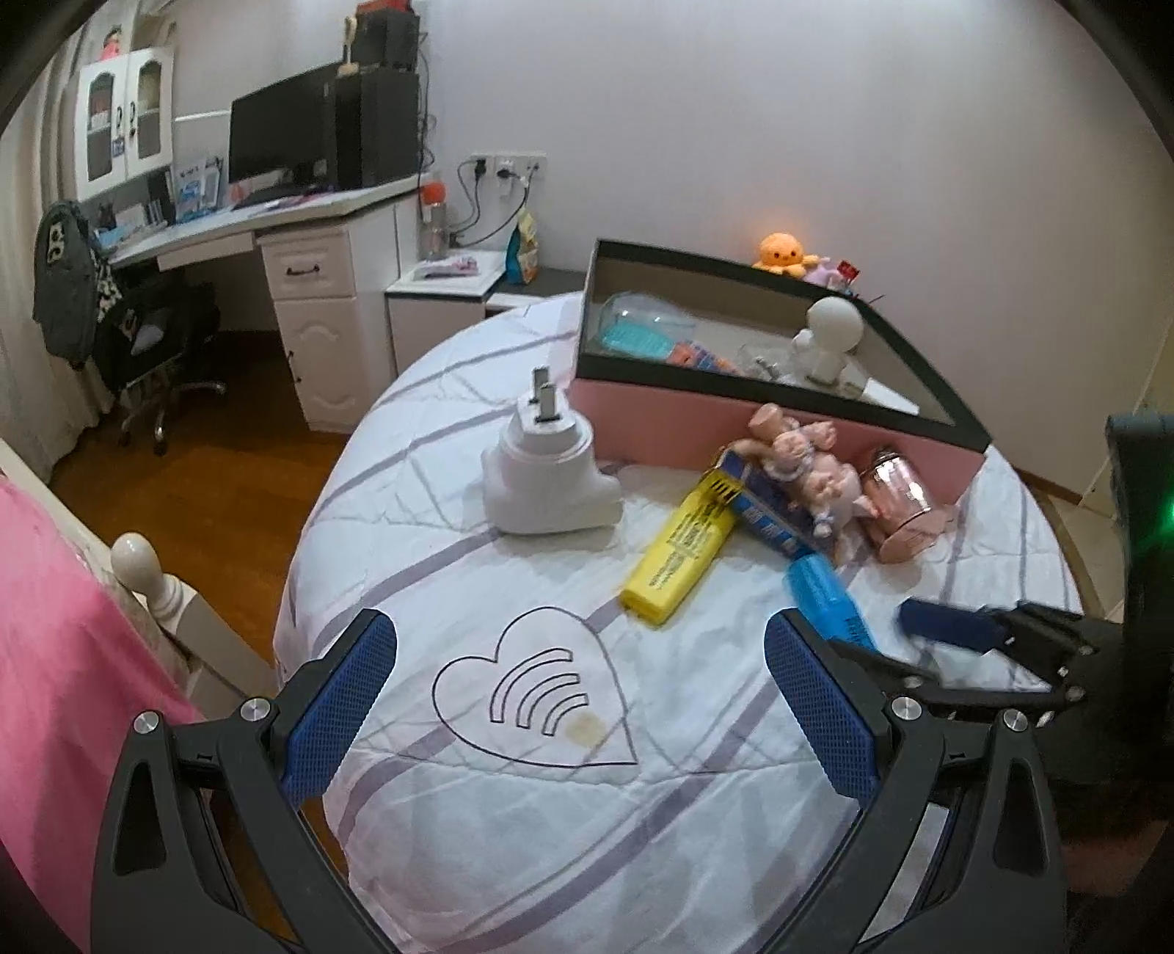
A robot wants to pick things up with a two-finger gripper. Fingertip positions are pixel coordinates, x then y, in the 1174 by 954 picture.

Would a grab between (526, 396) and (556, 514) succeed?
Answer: Yes

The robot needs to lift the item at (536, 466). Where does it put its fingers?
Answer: [[466, 440], [626, 458]]

